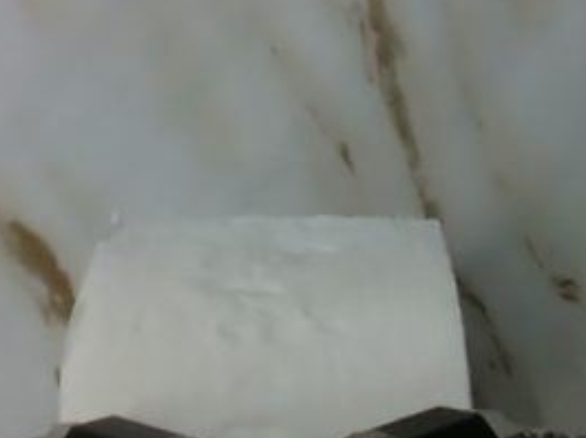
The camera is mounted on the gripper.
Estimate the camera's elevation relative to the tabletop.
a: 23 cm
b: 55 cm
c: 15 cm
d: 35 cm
d: 35 cm
